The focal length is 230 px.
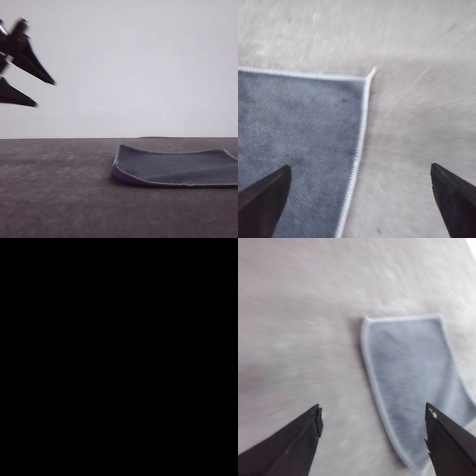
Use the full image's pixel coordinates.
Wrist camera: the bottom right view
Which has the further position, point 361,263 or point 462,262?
point 462,262

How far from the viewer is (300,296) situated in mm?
298

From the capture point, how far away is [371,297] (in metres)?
0.384

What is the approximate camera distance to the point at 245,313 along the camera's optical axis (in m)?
0.250

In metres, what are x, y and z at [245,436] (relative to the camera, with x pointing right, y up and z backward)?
(-0.097, -0.070, -0.209)

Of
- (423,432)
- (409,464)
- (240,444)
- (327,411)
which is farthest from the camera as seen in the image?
(423,432)

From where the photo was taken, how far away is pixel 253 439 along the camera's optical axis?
21.2 centimetres

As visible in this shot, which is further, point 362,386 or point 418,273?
point 418,273

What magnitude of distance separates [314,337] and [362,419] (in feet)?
0.393

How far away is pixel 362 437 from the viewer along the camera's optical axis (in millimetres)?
277

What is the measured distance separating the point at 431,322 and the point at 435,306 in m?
0.063

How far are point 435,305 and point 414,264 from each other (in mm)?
106

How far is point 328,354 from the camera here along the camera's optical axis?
0.292m

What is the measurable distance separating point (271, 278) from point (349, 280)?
0.411 ft

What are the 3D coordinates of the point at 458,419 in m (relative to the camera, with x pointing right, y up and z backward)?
(0.182, -0.112, -0.399)

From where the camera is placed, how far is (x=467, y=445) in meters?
0.082

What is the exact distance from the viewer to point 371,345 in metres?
0.342
